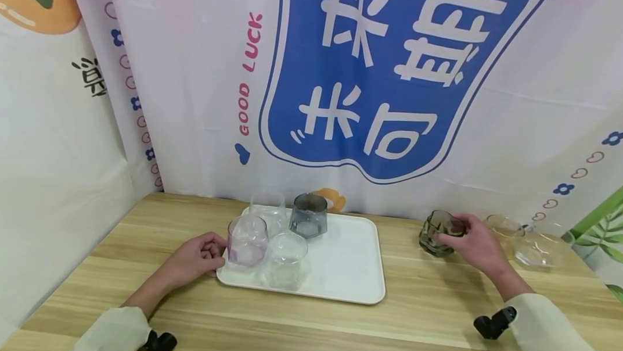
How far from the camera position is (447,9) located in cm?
36.6

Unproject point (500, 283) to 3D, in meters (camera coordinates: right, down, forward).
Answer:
(0.290, 0.183, 0.441)

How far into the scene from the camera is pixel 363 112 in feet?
1.71

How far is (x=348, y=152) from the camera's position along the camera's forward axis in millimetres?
592

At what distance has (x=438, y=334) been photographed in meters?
0.46

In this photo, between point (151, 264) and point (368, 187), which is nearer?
point (151, 264)

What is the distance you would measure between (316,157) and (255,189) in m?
0.18

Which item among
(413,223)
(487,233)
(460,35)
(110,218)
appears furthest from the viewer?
(413,223)

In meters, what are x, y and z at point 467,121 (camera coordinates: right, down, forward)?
(0.289, -0.110, 0.521)

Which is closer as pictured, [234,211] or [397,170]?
[397,170]

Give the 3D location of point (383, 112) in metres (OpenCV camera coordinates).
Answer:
(0.123, -0.120, 0.479)

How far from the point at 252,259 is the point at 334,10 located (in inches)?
19.31

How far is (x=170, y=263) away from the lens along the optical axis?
455 mm

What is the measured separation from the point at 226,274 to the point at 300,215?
182mm

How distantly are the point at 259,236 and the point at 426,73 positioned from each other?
444 mm

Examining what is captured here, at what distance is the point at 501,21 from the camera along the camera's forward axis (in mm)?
413

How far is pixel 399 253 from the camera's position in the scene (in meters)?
0.59

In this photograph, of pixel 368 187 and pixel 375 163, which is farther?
pixel 368 187

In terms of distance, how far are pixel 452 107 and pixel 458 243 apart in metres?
0.27

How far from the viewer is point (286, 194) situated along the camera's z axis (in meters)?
0.65

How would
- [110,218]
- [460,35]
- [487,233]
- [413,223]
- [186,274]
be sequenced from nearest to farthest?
[460,35], [186,274], [487,233], [110,218], [413,223]

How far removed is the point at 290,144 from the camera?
56.4 cm

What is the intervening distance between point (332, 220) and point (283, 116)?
0.919 feet
